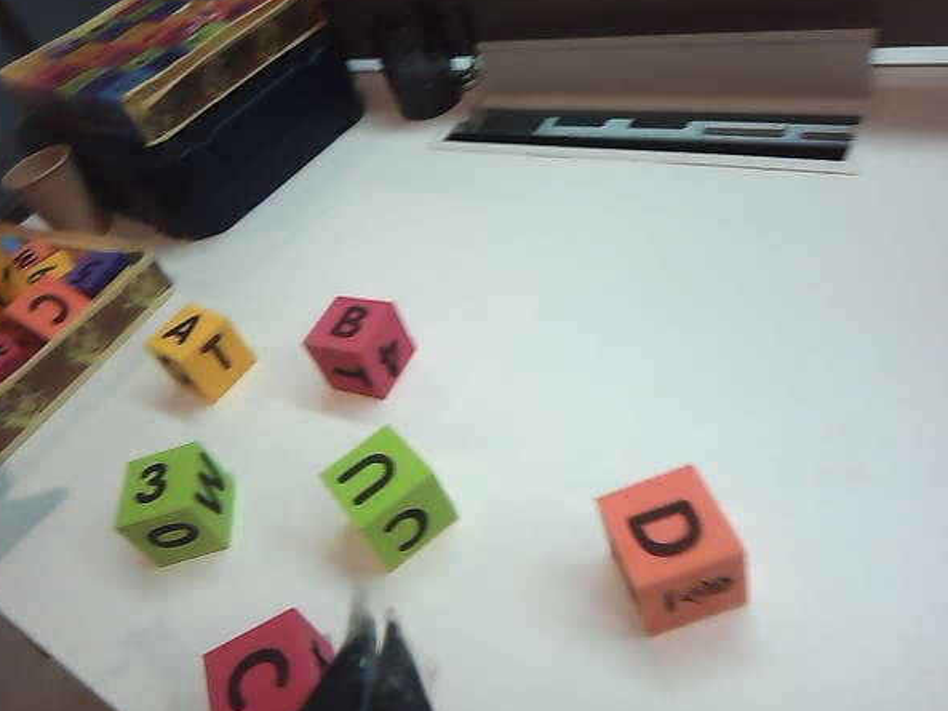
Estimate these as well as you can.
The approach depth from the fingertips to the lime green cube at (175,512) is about 25.9 cm.
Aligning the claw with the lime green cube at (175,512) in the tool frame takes 15.9 cm to the left and 22.6 cm down.
